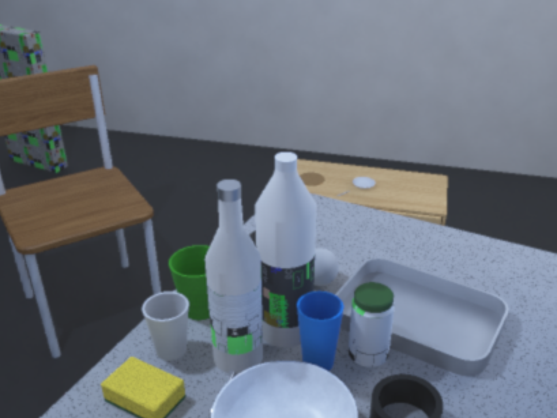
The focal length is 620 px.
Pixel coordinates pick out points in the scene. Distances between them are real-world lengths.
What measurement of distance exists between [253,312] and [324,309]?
112 millimetres

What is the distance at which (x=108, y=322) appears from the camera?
7.621 feet

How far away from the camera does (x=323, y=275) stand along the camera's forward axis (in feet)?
3.493

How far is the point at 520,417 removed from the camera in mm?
842

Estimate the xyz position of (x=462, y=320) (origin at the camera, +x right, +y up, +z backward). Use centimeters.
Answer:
(30.7, -18.7, -101.3)

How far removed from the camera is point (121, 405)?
0.861 metres

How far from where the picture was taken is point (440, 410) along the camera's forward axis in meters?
0.795

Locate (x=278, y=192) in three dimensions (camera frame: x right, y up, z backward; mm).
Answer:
(0, 22, -850)

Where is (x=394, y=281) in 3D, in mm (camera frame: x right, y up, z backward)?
(210, -131, -1107)

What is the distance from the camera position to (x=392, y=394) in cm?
85.7

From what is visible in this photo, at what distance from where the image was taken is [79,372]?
2107mm

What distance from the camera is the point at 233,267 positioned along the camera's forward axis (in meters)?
0.826

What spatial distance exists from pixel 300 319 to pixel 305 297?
3.9cm

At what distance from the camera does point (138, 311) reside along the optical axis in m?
2.374
